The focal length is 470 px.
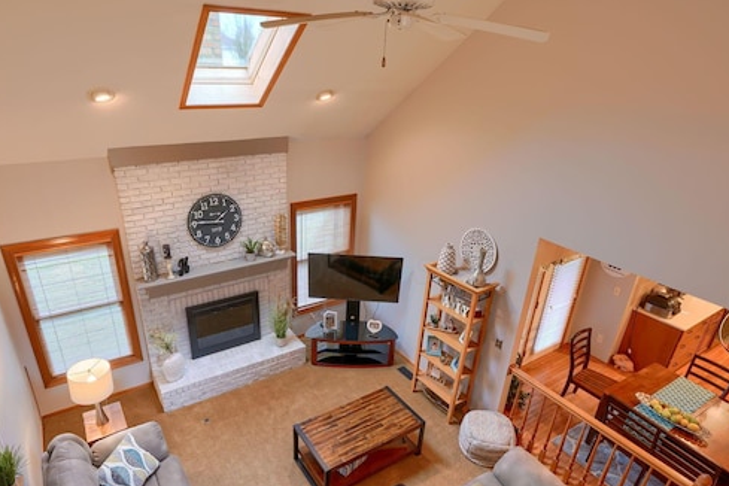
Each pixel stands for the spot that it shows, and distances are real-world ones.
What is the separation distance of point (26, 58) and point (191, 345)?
12.0 feet

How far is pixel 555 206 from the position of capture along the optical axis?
14.3ft

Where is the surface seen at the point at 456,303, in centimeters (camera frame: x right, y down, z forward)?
(103, 69, 527)

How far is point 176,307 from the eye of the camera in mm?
5524

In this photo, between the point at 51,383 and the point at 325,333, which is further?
the point at 325,333

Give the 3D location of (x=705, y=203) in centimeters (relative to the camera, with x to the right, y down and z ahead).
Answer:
(234, -26, 337)

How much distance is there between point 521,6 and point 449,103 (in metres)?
1.13

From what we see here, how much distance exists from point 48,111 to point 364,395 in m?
4.24

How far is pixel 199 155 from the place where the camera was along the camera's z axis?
5124mm

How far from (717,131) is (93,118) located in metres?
4.74

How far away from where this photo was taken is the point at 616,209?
3916mm

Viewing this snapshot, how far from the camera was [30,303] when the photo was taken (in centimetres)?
462

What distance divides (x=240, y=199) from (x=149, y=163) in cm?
115

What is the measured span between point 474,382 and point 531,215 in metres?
2.19

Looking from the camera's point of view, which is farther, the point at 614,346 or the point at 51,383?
the point at 614,346

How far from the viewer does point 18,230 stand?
4351 mm

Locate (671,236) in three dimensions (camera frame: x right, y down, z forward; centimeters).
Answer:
(225, -4, 358)

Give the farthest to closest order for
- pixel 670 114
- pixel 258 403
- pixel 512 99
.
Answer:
1. pixel 258 403
2. pixel 512 99
3. pixel 670 114

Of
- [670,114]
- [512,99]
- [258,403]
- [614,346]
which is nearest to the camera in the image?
[670,114]

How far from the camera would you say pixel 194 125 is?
4739 millimetres

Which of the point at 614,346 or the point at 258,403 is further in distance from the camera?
the point at 614,346

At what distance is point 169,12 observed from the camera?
3138mm

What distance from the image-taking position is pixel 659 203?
3.63 m
